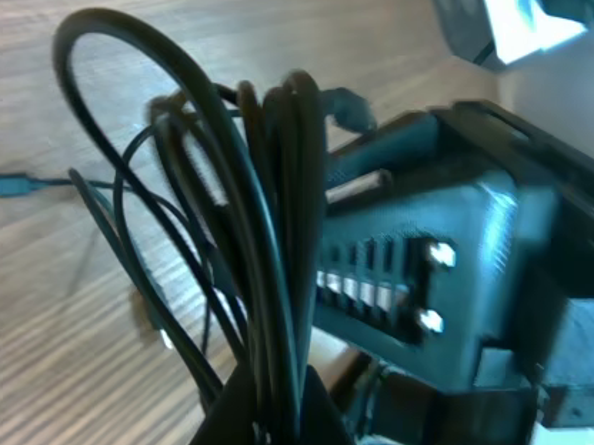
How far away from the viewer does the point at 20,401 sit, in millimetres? about 225 mm
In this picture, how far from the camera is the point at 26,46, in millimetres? about 218 mm
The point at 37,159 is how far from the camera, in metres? about 0.23 m
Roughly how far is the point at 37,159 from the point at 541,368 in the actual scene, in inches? about 9 in
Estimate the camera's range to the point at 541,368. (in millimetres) about 120 mm
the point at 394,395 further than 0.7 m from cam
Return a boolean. false
